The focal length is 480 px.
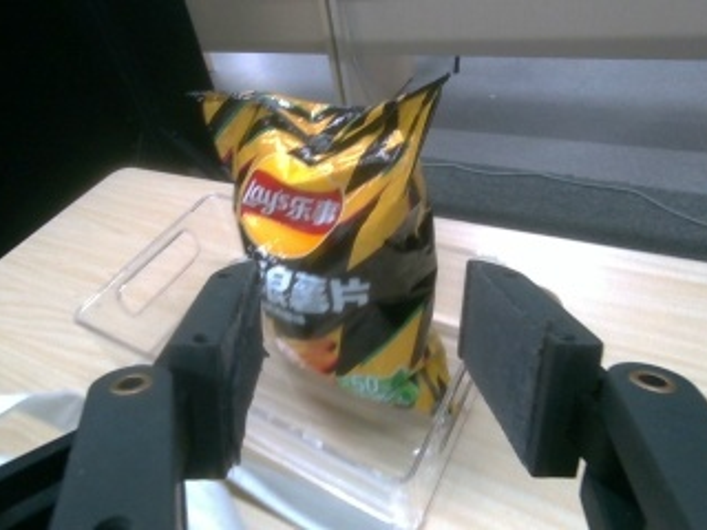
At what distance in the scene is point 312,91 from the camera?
2.118 meters

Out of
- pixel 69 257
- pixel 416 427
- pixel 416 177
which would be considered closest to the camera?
pixel 416 177

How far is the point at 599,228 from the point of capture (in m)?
1.310

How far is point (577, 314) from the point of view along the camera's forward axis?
14.16 inches

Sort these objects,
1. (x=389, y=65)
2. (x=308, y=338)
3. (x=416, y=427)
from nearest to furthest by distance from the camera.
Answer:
(x=308, y=338)
(x=416, y=427)
(x=389, y=65)

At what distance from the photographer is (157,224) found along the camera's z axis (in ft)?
1.702

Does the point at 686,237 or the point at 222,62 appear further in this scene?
the point at 222,62

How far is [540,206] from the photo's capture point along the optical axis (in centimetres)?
140.2

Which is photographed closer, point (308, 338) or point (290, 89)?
point (308, 338)

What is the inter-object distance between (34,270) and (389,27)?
1.286m

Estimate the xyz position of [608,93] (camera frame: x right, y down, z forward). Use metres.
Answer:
(0.901, -0.608, 1.765)

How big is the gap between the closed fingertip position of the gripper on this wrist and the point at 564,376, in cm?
5.1

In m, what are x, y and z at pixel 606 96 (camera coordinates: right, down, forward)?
(0.886, -0.595, 1.752)

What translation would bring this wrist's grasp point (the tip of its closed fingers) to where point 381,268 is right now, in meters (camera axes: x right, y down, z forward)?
(0.012, -0.005, 0.120)

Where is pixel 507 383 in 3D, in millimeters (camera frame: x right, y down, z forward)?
(26, 21, 85)

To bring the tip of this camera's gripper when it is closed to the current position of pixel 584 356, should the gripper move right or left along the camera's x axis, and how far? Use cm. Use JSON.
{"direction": "right", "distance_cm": 3.3}

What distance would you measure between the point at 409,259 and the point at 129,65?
1381mm

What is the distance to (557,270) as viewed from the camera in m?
0.393

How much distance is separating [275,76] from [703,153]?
5.703 ft

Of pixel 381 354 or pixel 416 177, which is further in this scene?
pixel 381 354

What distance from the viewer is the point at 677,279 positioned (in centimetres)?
37.0

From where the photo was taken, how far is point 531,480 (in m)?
0.281

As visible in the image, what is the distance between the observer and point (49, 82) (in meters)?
1.212

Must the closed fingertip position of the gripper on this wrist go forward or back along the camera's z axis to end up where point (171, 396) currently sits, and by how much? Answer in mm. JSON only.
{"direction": "back", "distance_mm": 51}

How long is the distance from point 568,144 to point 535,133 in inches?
4.72

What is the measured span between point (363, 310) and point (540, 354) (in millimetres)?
176

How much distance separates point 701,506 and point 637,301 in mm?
355
